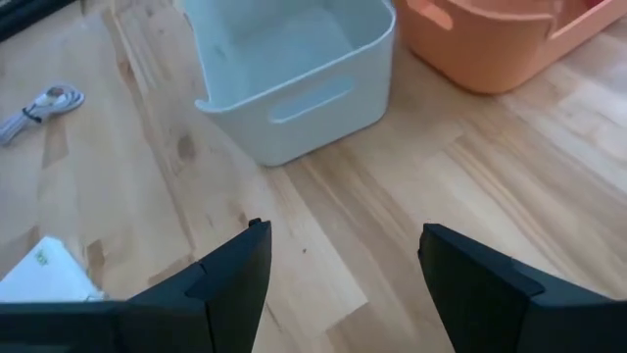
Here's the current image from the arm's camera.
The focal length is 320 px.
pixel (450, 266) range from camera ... 8 cm.
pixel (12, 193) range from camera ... 33 cm.
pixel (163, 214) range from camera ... 27 cm.
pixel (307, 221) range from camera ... 23 cm.
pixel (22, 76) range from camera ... 44 cm.
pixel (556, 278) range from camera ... 7 cm.
